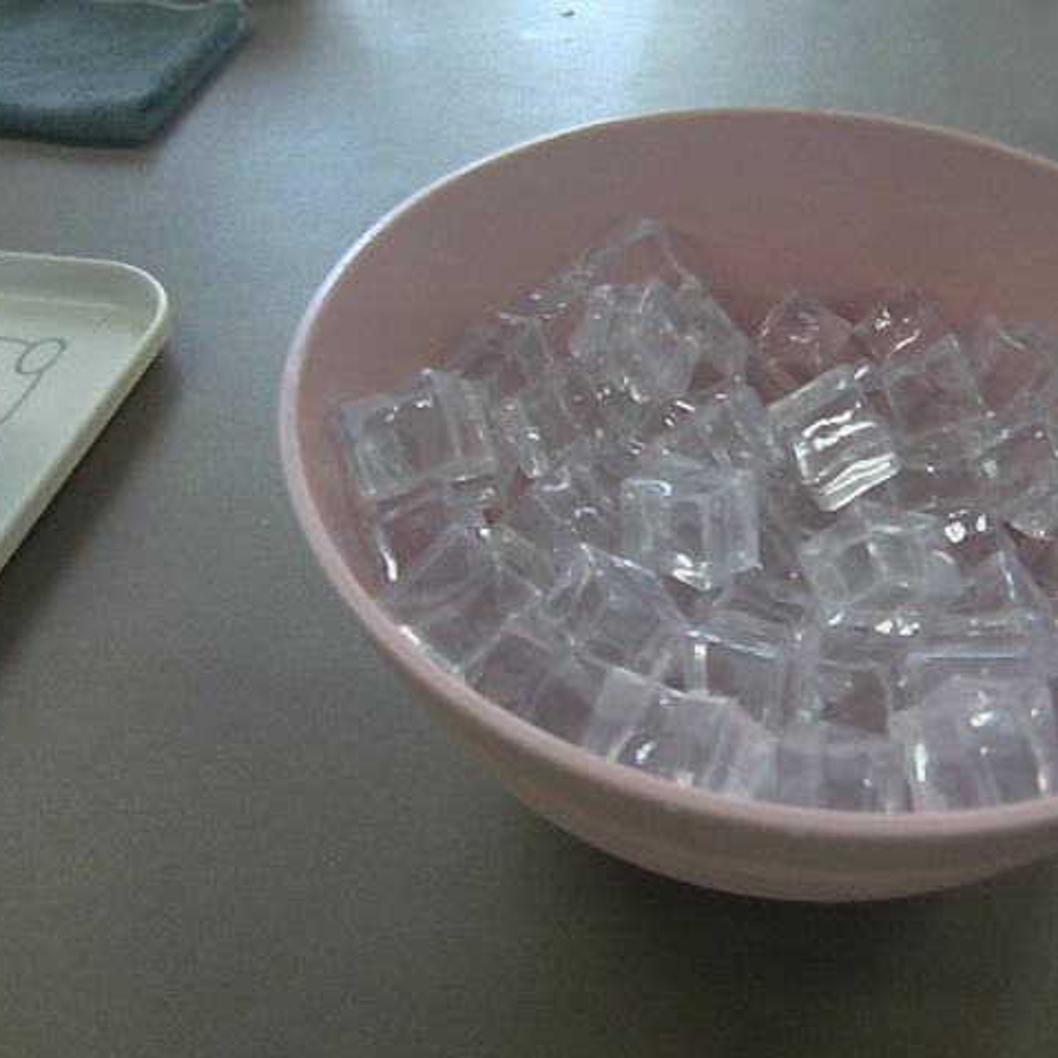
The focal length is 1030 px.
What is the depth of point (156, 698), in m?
0.256
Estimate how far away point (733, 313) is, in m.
0.274
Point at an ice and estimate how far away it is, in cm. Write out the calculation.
Pixel: (837, 441)
Edges: (796, 461), (876, 414)
Apparent size = √((876 - 796)² + (461 - 414)²) = 93 px
Real size ≈ 2.2 cm
Distance = focal length × real size / apparent size = 1030 × 2.2 / 93 = 24.4 cm
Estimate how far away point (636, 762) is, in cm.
17.0
